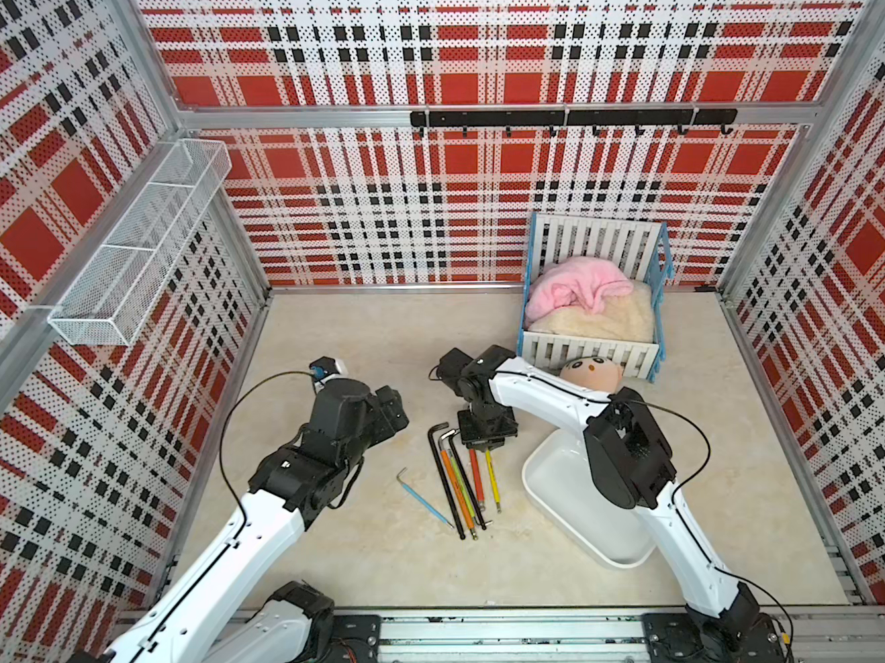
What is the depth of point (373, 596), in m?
0.799
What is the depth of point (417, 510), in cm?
88.7
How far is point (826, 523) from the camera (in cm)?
91.4
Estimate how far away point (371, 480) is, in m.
0.920
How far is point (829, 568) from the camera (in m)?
0.826
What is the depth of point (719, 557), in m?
0.652
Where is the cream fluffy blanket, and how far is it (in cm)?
(628, 315), 106.3 cm
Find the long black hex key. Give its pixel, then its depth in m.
(430, 433), 0.971 m
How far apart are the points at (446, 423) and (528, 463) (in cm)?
20.1
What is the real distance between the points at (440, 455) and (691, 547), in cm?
47.1
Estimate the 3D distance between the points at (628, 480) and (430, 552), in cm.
41.7
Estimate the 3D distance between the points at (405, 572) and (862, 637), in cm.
72.5
